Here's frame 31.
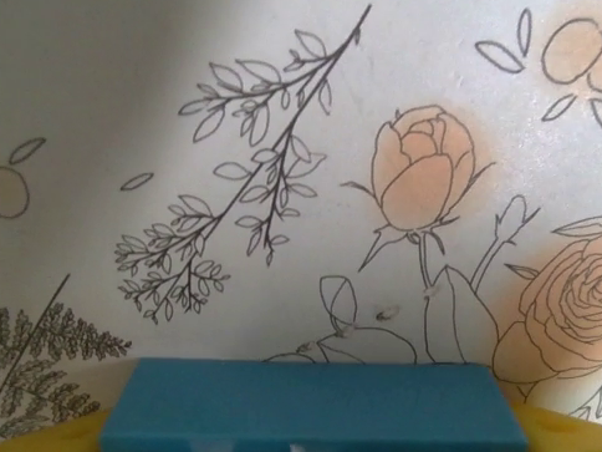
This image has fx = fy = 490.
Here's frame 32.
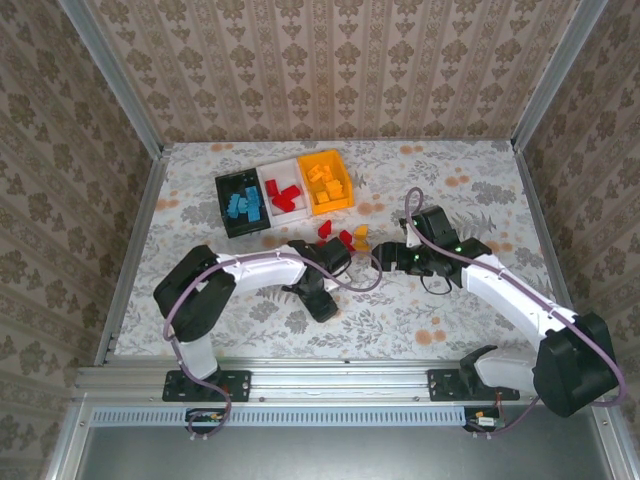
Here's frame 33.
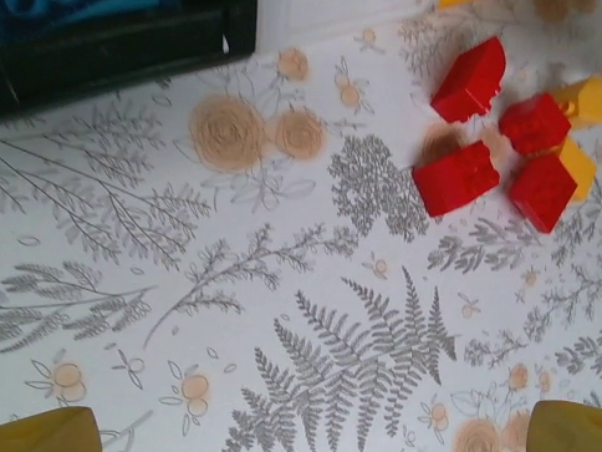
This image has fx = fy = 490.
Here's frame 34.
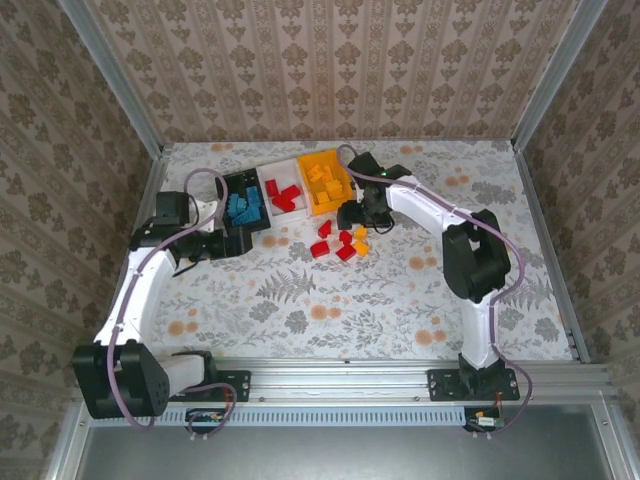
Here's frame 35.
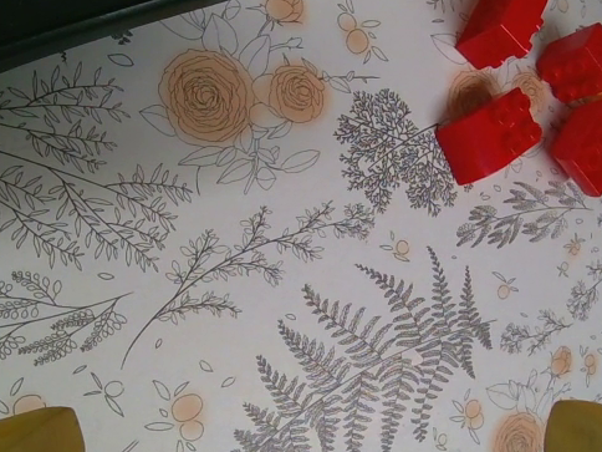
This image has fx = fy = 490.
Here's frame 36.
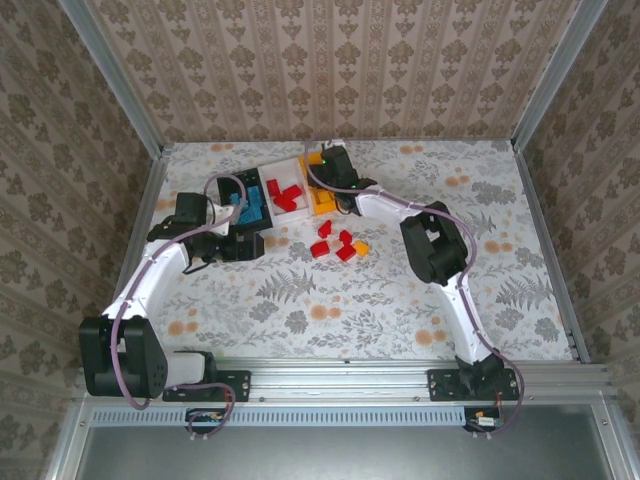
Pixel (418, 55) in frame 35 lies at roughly 25.1cm from the camera.
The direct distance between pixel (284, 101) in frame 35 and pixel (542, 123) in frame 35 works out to 16.5cm.
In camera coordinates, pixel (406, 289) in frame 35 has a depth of 24.3cm.
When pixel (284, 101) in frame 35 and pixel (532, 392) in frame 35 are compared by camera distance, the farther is pixel (532, 392) in frame 35.
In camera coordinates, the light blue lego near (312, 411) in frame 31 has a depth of 7.6cm.
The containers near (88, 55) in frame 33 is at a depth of 19.1cm.
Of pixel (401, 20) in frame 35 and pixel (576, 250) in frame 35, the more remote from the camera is pixel (576, 250) in frame 35.
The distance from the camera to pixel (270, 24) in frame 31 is 6.8cm.
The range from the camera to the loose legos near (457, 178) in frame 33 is 29.5cm.
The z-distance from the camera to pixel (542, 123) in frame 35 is 28.7cm.
